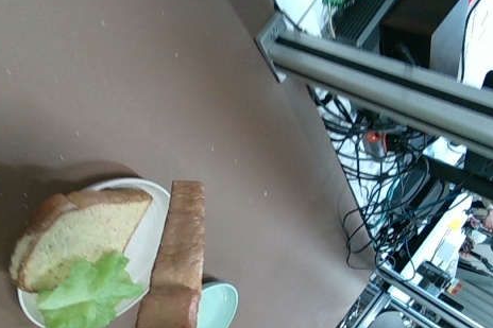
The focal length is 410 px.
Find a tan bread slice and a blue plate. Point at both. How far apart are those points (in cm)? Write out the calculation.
Tan bread slice: pixel (74, 226), depth: about 36.4 cm
Blue plate: pixel (218, 305), depth: about 71.8 cm
Offset across the image: about 20.9 cm
Depth offset = 71.8 - 36.4 = 35.4 cm
Distance = sqrt(offset across the image^2 + depth offset^2) = sqrt(20.9^2 + 35.4^2) = 41.1 cm
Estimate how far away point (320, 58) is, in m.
0.440
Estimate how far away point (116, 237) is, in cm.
43.3
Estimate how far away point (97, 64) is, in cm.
35.0
